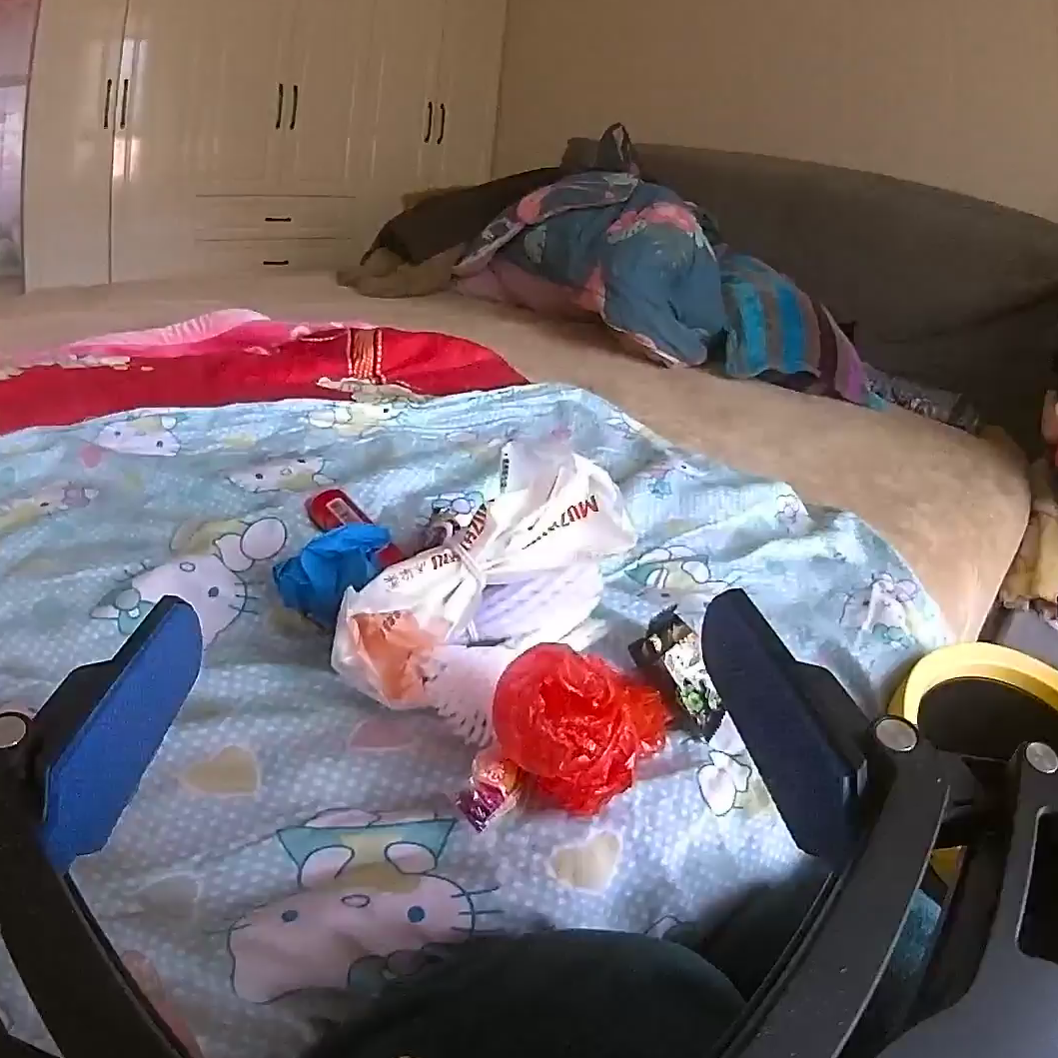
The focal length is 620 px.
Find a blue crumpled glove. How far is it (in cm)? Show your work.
Position in the image: (330, 564)
Edges: (294, 610), (365, 520)
Span in pixels = √((365 − 294)² + (610 − 520)²) = 115 px
Real span ≈ 6.6 cm
Distance = focal length × real span / span in pixels = 620 × 6.6 / 115 = 35.6 cm
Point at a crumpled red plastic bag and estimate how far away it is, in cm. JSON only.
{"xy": [574, 726], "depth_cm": 21.7}
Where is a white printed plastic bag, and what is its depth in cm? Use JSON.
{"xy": [496, 570], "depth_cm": 30.9}
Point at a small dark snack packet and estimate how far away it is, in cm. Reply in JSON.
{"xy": [679, 665], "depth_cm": 32.2}
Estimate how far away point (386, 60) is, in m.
2.670
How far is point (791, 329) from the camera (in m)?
1.166
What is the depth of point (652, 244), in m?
1.177
